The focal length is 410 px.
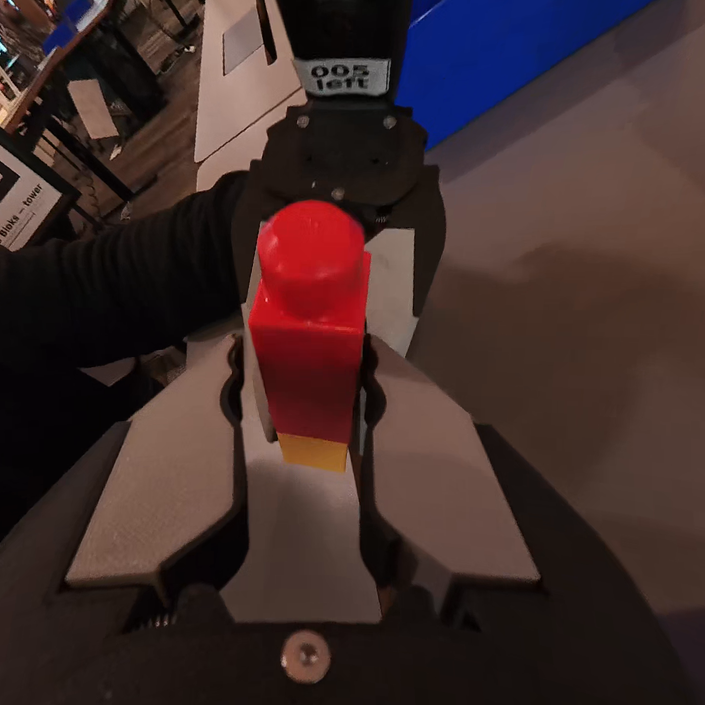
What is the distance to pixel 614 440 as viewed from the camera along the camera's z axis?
21.9 cm

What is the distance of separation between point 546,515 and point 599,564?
0.010 m

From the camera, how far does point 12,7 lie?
3.117 metres

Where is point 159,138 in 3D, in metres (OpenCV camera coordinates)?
(-1.600, -1.716, 3.241)

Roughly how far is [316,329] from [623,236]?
249 mm

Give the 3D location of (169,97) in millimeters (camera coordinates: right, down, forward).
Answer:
(-1701, -2294, 3662)

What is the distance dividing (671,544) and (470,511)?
0.171m

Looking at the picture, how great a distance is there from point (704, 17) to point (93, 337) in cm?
57.4

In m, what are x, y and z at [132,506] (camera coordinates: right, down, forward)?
(-0.040, 0.028, 0.067)

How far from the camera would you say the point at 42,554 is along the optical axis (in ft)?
0.188

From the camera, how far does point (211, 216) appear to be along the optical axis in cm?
34.8

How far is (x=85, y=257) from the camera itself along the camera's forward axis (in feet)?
1.283

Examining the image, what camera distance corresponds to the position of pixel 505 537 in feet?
0.231

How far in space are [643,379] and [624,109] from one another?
0.212 meters

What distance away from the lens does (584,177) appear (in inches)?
12.23

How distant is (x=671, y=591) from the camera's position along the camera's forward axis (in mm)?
181

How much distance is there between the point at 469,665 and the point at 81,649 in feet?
0.163

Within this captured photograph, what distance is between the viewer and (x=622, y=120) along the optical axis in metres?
0.322
